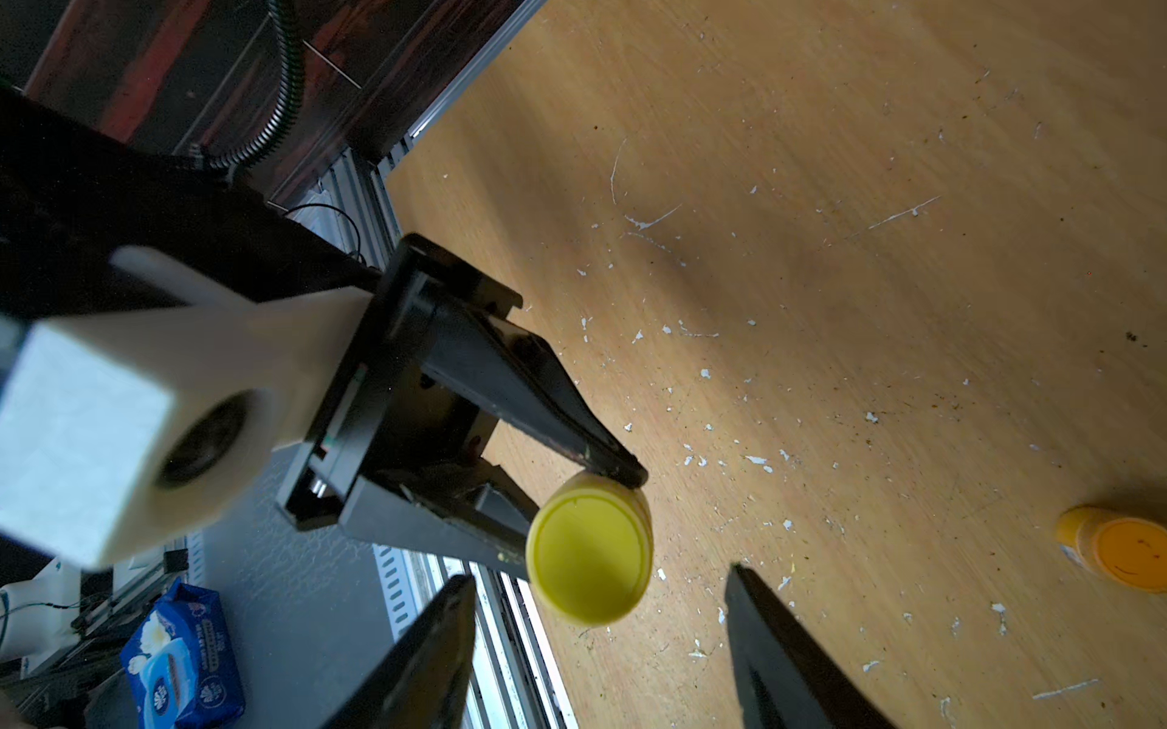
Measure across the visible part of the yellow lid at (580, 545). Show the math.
Real size: about 3.3 cm
Endpoints: (532, 523), (649, 578)
Size in the image = sqrt((649 - 532)^2 + (578 - 523)^2) = 129 px
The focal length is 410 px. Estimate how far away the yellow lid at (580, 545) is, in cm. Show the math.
Depth = focal length * real size / size in the image = 410 * 3.3 / 129 = 10.5 cm
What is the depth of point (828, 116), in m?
0.325
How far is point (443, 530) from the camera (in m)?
0.126
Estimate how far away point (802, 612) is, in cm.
28.1
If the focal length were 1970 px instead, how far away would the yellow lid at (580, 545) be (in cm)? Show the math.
Depth = focal length * real size / size in the image = 1970 * 3.3 / 129 = 50.4 cm
